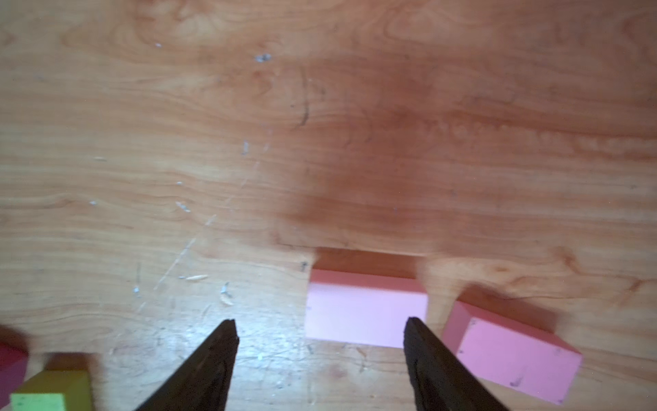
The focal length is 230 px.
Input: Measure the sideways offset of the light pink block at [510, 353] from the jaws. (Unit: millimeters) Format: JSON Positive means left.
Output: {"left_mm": -92}
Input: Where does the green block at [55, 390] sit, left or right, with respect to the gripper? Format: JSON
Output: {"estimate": "left"}
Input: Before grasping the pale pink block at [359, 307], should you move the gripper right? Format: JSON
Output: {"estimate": true}
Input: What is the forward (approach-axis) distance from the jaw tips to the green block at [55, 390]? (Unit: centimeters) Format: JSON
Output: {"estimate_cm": 0.7}
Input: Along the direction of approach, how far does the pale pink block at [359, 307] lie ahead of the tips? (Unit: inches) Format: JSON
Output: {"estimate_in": 0.7}
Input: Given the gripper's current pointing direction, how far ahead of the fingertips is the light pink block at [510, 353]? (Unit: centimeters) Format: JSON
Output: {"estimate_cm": 0.9}
